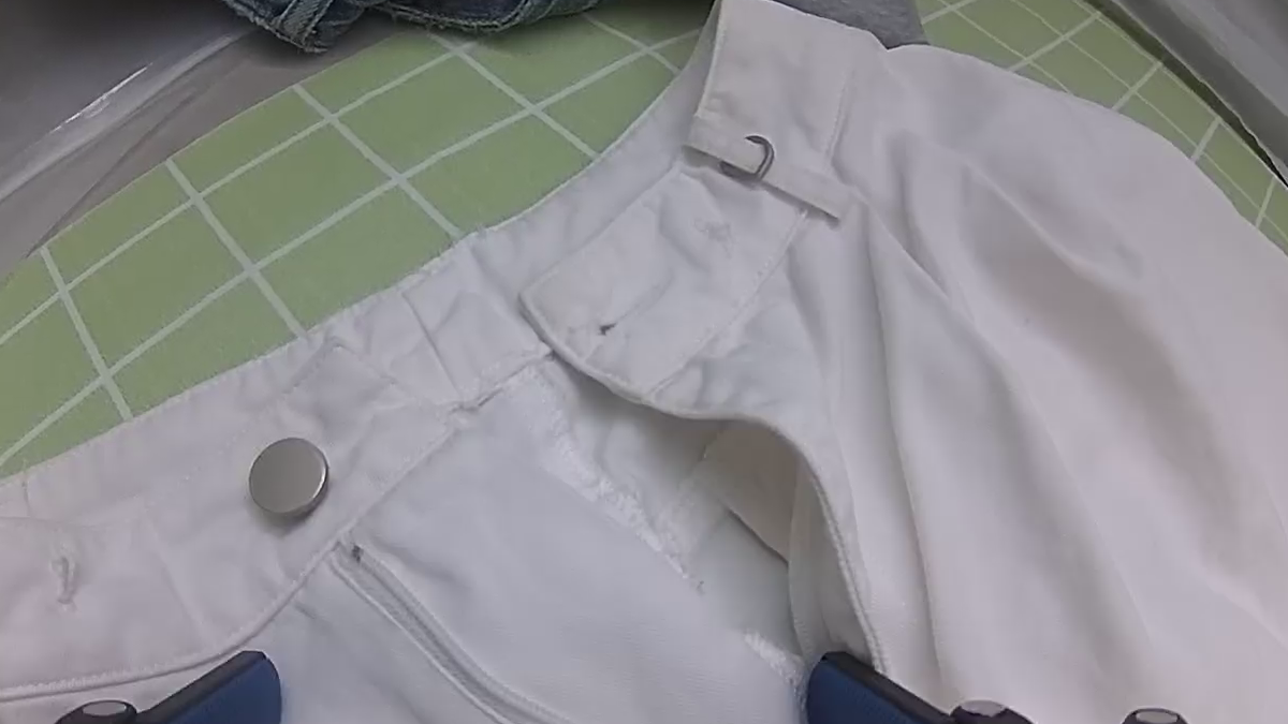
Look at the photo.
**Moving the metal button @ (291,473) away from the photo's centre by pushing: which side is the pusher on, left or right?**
right

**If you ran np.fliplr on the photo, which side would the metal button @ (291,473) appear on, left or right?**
right

